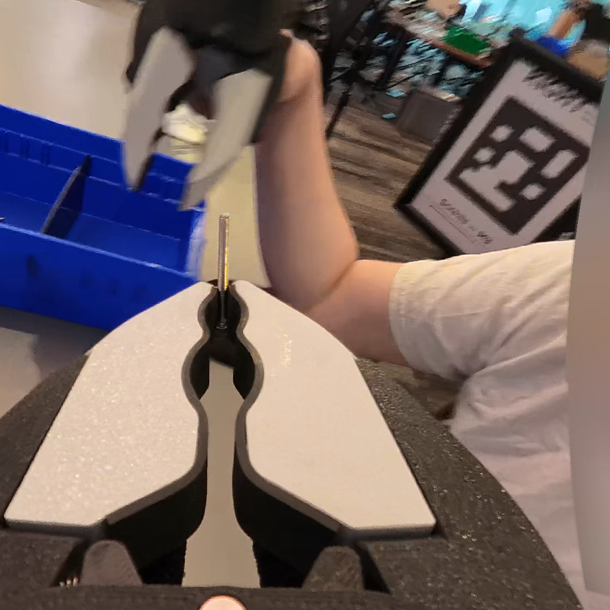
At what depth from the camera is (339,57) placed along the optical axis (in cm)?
468.4

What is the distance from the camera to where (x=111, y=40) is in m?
1.129

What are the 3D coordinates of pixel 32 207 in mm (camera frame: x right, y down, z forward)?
(-327, -117, 485)

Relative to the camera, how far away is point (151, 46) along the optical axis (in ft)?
0.817

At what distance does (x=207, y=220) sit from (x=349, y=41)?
4270 mm

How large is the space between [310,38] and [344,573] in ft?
7.665

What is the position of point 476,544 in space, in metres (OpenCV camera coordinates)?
(0.023, 0.033, 0.067)

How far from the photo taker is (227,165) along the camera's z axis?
10.56 inches

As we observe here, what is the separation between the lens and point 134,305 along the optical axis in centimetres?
38.5

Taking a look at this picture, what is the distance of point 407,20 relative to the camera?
4.353 metres

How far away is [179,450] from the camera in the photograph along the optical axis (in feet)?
0.234

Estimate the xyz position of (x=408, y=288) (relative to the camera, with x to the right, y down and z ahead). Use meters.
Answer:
(0.087, -0.015, 0.426)

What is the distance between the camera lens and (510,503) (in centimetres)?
7.4

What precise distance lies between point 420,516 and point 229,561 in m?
0.298

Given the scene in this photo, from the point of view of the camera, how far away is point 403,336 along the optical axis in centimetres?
43.2
